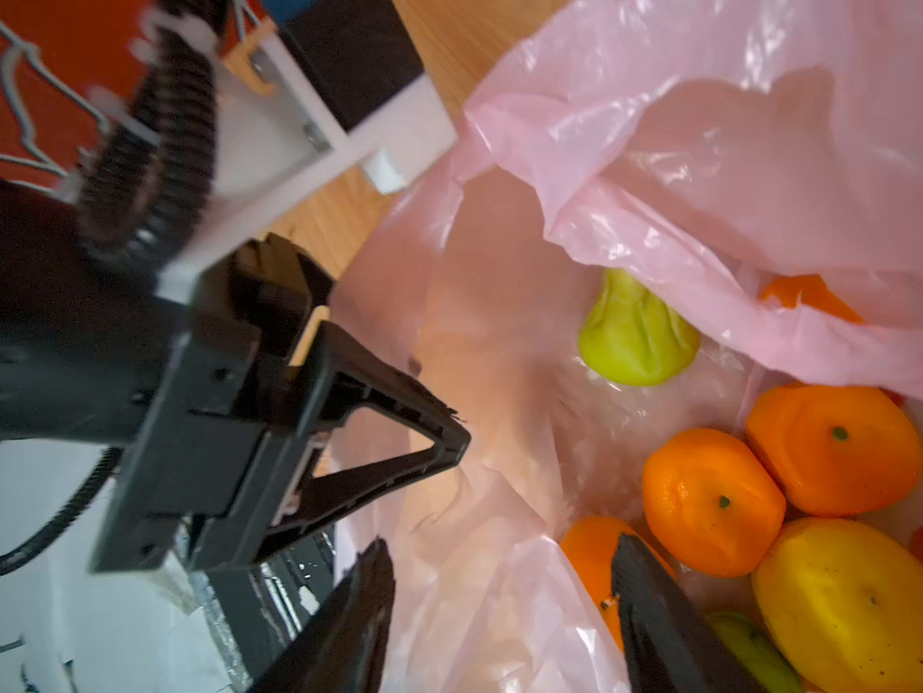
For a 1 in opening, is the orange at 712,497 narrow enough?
No.
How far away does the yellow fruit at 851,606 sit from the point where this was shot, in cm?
Roughly 16.1 cm.
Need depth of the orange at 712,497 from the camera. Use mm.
It's about 197 mm away.
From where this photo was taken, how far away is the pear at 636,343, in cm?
Depth: 22.1 cm.
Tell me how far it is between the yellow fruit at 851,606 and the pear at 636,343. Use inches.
Straight line: 5.4 in.
